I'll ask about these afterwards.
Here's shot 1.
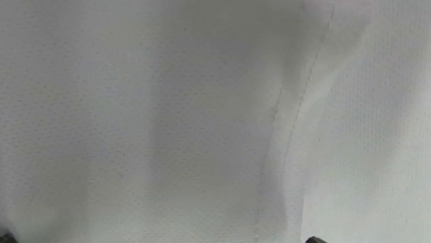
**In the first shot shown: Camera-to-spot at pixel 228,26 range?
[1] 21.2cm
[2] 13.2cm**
2

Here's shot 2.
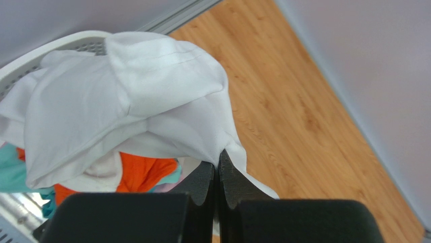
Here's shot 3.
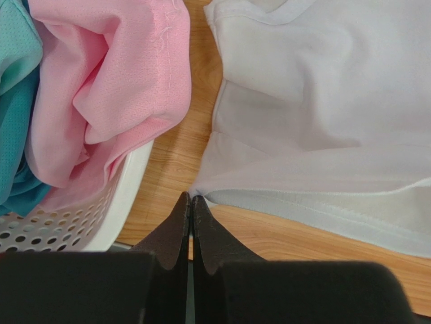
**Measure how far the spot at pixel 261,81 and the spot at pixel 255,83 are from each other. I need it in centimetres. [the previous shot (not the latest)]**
2.1cm

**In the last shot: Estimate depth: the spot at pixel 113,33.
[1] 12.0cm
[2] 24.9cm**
1

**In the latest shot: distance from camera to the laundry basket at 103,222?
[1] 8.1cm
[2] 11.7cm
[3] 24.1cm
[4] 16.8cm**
4

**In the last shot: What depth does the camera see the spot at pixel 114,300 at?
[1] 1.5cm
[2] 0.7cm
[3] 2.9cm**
3

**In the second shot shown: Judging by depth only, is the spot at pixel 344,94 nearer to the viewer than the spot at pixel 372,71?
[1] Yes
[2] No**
2

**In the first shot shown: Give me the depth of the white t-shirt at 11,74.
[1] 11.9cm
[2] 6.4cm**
1

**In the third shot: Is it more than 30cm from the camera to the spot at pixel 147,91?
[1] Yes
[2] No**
2

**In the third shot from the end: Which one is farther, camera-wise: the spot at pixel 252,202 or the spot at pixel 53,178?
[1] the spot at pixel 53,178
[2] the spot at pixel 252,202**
2

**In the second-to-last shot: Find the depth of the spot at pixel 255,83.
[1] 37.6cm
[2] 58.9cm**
2

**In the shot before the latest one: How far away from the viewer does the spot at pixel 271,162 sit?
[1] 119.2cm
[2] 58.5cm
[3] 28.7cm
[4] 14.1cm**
2

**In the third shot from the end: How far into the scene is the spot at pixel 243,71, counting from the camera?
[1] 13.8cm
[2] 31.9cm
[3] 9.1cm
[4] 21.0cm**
1

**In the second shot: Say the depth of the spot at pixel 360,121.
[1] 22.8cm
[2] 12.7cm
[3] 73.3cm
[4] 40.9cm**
3

